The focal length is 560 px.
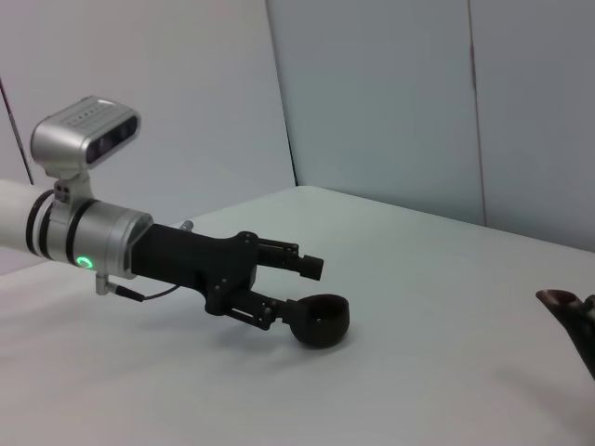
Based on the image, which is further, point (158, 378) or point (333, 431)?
point (158, 378)

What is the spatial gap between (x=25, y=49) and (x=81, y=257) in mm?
417

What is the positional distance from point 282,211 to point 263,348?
40.3cm

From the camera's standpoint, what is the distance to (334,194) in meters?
0.892

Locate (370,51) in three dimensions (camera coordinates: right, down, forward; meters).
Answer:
(0.087, -0.226, 0.739)

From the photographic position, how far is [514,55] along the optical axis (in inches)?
22.73

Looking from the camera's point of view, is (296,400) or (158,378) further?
(158,378)

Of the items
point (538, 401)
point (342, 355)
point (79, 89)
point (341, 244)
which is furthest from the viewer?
point (79, 89)

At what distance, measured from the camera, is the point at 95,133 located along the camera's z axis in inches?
16.26

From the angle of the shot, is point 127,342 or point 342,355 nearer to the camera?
point 342,355

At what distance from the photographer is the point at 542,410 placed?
350mm

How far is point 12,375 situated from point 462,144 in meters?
0.527

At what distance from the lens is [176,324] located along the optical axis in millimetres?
538

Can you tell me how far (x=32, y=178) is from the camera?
0.763 meters

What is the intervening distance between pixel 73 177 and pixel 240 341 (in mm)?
190

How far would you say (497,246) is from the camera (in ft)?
1.970

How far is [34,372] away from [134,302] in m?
0.132

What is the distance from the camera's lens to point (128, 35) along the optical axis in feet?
2.581

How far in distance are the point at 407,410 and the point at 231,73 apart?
2.115ft

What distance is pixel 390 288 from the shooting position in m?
0.544

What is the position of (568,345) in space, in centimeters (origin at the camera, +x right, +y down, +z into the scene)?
(19.1, 8.7, 41.1)

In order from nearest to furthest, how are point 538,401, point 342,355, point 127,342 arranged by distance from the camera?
point 538,401 < point 342,355 < point 127,342

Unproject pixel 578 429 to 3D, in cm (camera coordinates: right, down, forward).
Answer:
(15.9, 11.9, 32.9)
